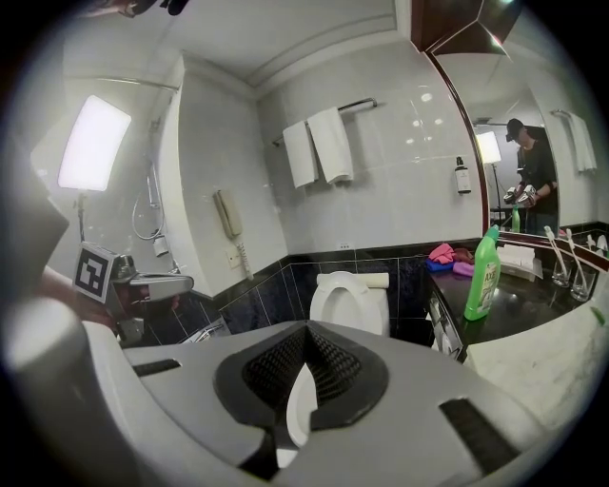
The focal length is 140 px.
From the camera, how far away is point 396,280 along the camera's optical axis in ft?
2.28

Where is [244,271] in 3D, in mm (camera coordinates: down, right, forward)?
(127, -299, 663)

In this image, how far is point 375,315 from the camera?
53.7 cm

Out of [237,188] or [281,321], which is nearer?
[237,188]

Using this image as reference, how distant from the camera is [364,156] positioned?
611 millimetres

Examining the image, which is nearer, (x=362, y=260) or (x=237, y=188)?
(x=237, y=188)

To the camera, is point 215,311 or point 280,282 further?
point 280,282

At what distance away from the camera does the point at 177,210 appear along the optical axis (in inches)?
19.08

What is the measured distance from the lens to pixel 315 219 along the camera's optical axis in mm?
826

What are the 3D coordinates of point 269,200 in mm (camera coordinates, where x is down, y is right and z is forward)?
(-290, -227, 877)

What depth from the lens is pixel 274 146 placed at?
808 millimetres

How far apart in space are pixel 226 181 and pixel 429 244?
1037mm

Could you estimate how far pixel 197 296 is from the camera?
1.875 ft

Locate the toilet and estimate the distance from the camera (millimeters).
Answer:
(349, 297), 626 millimeters

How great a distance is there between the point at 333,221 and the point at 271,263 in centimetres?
43.9

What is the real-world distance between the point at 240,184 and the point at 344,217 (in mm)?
584

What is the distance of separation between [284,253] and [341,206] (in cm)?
47.8

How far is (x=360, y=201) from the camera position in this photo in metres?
0.69
